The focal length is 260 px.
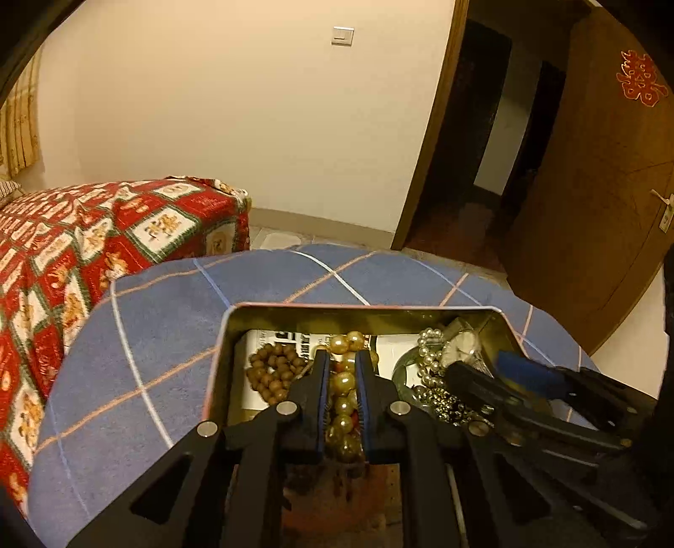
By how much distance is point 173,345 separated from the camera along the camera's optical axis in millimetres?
157

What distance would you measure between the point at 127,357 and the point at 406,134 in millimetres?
1223

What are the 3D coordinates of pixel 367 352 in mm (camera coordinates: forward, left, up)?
(115, -13, -28)

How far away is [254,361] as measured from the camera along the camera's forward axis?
14.8 cm

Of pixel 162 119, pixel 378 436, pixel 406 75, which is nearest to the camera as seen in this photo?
pixel 378 436

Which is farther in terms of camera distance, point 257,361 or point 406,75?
point 406,75

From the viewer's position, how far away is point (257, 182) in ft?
3.97

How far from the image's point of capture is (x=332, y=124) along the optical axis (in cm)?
99.0

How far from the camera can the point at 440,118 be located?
90.9cm

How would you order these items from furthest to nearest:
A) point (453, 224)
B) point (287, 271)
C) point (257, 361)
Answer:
1. point (453, 224)
2. point (287, 271)
3. point (257, 361)

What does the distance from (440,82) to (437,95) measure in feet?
0.22

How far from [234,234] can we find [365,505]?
0.41m

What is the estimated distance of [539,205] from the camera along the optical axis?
1144 millimetres

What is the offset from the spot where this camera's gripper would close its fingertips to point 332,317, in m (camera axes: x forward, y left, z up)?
(0.033, 0.004, 0.018)

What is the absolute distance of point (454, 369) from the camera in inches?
4.80

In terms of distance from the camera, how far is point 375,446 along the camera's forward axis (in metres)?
0.07

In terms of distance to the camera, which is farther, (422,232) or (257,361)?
(422,232)

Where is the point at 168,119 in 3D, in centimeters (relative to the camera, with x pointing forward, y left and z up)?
(92.8, 91.2, 91.6)

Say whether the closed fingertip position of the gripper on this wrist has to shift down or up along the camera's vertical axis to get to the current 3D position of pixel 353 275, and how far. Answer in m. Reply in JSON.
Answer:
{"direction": "up", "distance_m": 0.048}

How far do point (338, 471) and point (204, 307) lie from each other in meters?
0.15

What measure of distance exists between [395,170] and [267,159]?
0.62 m

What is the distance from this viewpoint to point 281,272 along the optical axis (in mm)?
230

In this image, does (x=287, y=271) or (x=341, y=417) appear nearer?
(x=341, y=417)

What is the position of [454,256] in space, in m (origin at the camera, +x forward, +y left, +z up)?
(1.502, -0.720, 0.217)

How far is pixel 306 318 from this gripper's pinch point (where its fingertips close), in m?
0.04

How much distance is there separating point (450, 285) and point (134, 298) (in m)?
0.30

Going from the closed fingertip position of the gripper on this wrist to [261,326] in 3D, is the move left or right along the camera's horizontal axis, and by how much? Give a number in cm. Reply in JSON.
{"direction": "left", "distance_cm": 5.1}
